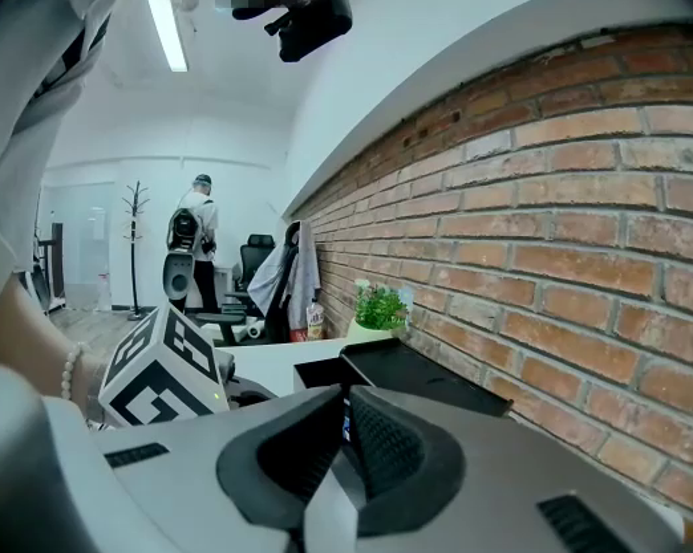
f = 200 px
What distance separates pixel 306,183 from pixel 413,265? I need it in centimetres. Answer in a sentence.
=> As the crow flies, pixel 306,183 to pixel 413,265 is 105.3 cm.
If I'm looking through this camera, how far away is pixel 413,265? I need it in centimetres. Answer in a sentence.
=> Pixel 413,265 appears at a camera distance of 54.0 cm.
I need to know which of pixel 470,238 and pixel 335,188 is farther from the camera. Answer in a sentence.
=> Measured from the camera, the farther of pixel 470,238 and pixel 335,188 is pixel 335,188.
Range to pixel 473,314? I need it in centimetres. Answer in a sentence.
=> Pixel 473,314 appears at a camera distance of 36.5 cm.
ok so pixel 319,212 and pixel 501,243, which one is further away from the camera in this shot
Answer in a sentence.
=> Between pixel 319,212 and pixel 501,243, the one lying at greater depth is pixel 319,212.
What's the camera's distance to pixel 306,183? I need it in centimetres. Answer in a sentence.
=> The camera is separated from pixel 306,183 by 127.4 cm.
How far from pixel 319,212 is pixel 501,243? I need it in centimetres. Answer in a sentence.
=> The vector from pixel 501,243 to pixel 319,212 has a length of 129.8 cm.
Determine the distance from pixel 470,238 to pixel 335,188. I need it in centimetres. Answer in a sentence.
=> The Euclidean distance from pixel 470,238 to pixel 335,188 measures 96.5 cm.
